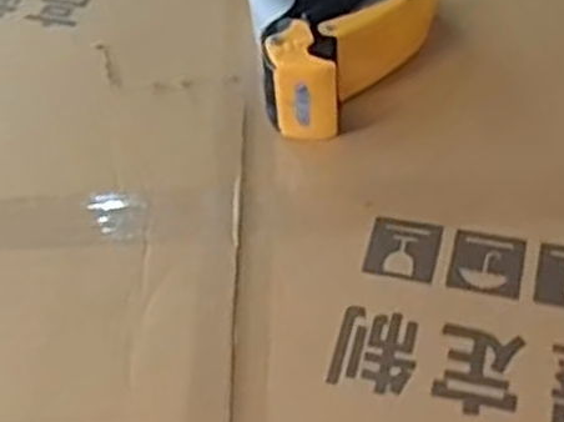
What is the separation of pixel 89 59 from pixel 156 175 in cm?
13.1

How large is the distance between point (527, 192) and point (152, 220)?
9.07 inches

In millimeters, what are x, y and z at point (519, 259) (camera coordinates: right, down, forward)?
(136, 27, 520)

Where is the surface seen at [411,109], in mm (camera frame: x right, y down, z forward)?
(86, -68, 607)

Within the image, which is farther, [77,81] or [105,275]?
[77,81]

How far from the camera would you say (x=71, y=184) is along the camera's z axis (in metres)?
0.601

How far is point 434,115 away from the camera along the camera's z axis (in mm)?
602

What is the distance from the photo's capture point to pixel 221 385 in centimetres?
48.6

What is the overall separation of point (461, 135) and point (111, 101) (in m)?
0.243

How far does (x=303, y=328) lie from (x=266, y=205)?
0.311 feet

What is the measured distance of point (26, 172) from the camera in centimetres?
61.1

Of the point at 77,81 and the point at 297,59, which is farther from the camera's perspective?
the point at 77,81

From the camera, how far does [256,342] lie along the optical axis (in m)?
0.503

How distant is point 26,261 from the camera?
22.11 inches

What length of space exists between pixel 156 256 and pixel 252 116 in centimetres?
12.8

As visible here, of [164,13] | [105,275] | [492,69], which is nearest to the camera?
[105,275]

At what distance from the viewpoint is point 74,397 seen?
489 mm

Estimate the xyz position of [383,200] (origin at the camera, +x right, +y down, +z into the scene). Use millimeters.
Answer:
(63, -7, 561)

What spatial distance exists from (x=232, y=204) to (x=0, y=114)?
0.643 feet

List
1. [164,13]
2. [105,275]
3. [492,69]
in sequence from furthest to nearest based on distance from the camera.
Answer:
[164,13] → [492,69] → [105,275]

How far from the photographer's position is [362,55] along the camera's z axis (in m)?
0.592

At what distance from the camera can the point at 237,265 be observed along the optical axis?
54.0 centimetres
